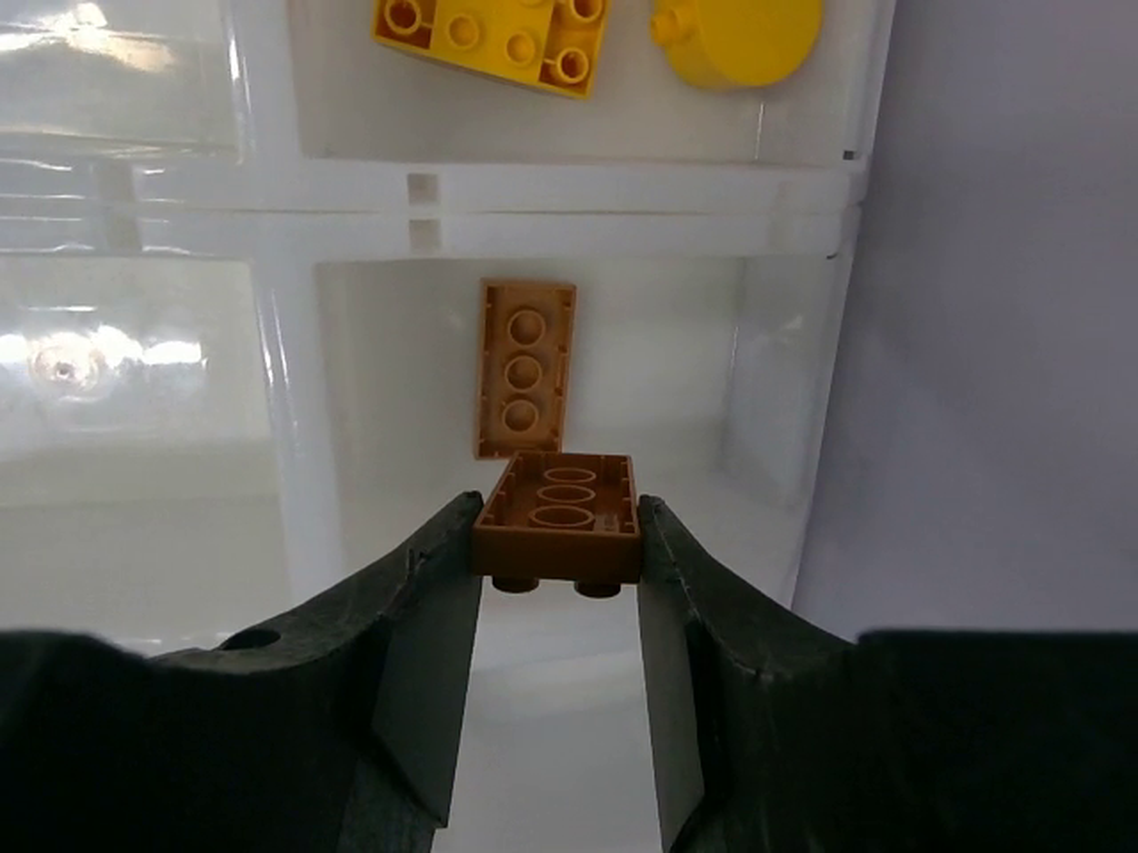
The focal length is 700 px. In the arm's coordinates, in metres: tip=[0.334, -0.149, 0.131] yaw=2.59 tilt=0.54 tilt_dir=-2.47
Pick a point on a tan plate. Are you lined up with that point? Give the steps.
Tan plate: pixel (525, 368)
Spot straight below the gripper: (557, 509)
Error right in the image ≈ 0.006 m, after correcting for the viewing angle (in raw pixels, the point is left of the landing spot)
Error up in the image ≈ -0.001 m
Image right, in the arm's axes = (cos(yaw), sin(yaw)) = (cos(2.59), sin(2.59)) = (-0.852, 0.524)
Image up, in the arm's axes = (-sin(yaw), cos(yaw)) = (-0.524, -0.852)
Move = error right * image right + error up * image up = 0.006 * (-0.852, 0.524) + (-0.001) * (-0.524, -0.852) = (-0.005, 0.004) m
Target = tip + move = (0.334, -0.149) + (-0.005, 0.004) = (0.329, -0.145) m
Distance to move = sqrt((-0.005)^2 + 0.004^2) = 0.006 m
Lined up (within 0.02 m)? 0.006 < 0.02, so yes
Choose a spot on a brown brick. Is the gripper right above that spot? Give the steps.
Brown brick: pixel (560, 542)
Spot straight below the gripper: (557, 509)
Error right in the image ≈ -0.003 m
Error up in the image ≈ 0.004 m
Image right, in the arm's axes = (cos(yaw), sin(yaw)) = (cos(2.59), sin(2.59)) = (-0.852, 0.524)
Image up, in the arm's axes = (-sin(yaw), cos(yaw)) = (-0.524, -0.852)
Move = error right * image right + error up * image up = -0.003 * (-0.852, 0.524) + 0.004 * (-0.524, -0.852) = (0.000, -0.005) m
Target = tip + move = (0.334, -0.149) + (0.000, -0.005) = (0.334, -0.154) m
Distance to move = sqrt(0.000^2 + (-0.005)^2) = 0.005 m
Lined up (within 0.02 m)? 0.005 < 0.02, so yes
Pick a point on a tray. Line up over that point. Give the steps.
Tray: pixel (536, 187)
Spot straight below the gripper: (557, 509)
Error right in the image ≈ 0.002 m
Error up in the image ≈ 0.064 m
Image right, in the arm's axes = (cos(yaw), sin(yaw)) = (cos(2.59), sin(2.59)) = (-0.852, 0.524)
Image up, in the arm's axes = (-sin(yaw), cos(yaw)) = (-0.524, -0.852)
Move = error right * image right + error up * image up = 0.002 * (-0.852, 0.524) + 0.064 * (-0.524, -0.852) = (-0.035, -0.053) m
Target = tip + move = (0.334, -0.149) + (-0.035, -0.053) = (0.299, -0.202) m
Distance to move = sqrt((-0.035)^2 + (-0.053)^2) = 0.064 m
Lined up before the move (within 0.02 m)? 0.064 >= 0.02, so no
